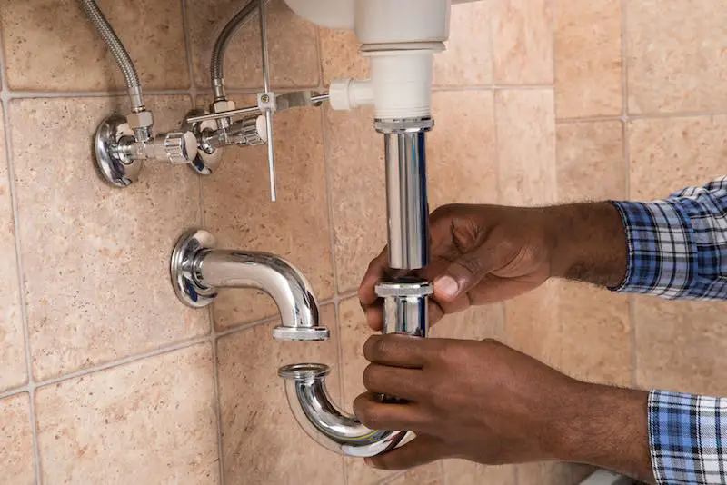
Lengthwise, the wall flange ring @ (188, 269) comes in at around 6.4 cm.
The photo places the wall flange ring @ (188, 269) at a depth of 109.6 cm.
To grasp the blue plaid flannel cuff @ (658, 249), the gripper must open about 6.5 cm.
